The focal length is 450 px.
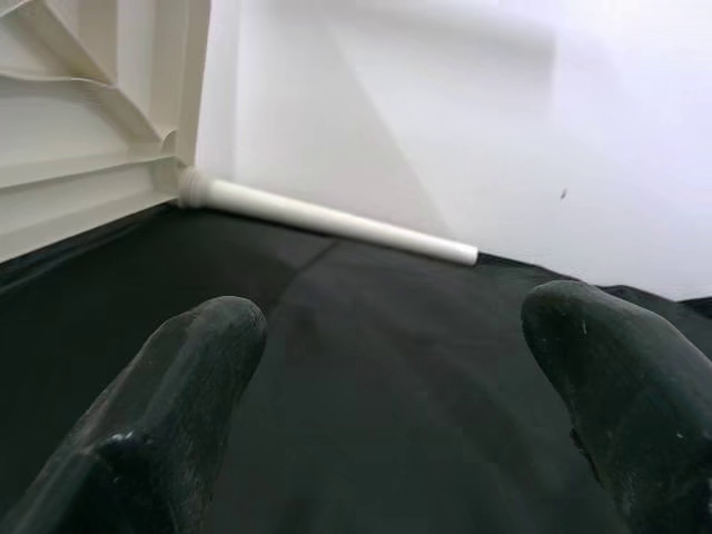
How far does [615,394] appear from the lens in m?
0.07

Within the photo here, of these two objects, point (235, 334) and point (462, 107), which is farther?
point (462, 107)

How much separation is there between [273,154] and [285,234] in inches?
5.74

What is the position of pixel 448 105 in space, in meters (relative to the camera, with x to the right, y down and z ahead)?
(0.115, -0.194, 0.555)

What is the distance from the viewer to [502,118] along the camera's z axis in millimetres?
550

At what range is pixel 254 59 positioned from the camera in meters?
0.57

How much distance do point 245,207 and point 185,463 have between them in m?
0.51

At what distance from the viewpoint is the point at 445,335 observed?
1.088 feet

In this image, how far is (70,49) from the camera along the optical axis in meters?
0.33

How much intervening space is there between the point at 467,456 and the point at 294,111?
0.49 meters

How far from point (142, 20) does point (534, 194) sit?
18.36 inches

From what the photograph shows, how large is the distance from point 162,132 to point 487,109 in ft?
1.24

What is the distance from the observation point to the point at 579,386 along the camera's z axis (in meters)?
0.08

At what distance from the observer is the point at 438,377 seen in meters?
0.27

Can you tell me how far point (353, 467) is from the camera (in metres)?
0.19

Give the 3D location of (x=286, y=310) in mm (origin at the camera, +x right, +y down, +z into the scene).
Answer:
(-49, 35, 318)

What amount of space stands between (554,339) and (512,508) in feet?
0.43

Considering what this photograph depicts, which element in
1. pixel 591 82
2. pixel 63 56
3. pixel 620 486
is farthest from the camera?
pixel 591 82

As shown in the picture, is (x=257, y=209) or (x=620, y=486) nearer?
(x=620, y=486)

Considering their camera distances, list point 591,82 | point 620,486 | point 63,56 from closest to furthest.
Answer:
point 620,486 → point 63,56 → point 591,82

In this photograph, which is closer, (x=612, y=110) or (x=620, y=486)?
(x=620, y=486)

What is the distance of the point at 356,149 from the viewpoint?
0.58m

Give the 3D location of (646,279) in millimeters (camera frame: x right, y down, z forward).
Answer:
(369, 23, 567)
